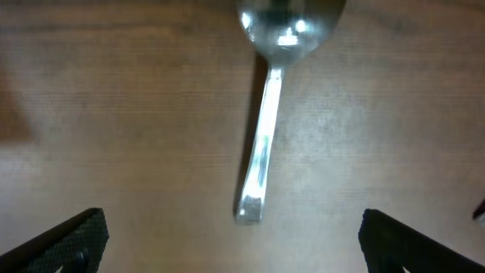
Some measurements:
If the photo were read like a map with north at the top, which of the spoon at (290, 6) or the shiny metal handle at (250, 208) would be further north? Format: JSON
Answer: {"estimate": "the spoon"}
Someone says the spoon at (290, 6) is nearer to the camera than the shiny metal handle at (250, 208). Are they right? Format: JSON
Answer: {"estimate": "yes"}
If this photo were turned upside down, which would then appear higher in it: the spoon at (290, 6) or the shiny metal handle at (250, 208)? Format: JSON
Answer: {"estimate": "the shiny metal handle"}
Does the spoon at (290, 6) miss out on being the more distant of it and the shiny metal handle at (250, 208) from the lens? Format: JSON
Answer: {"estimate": "yes"}
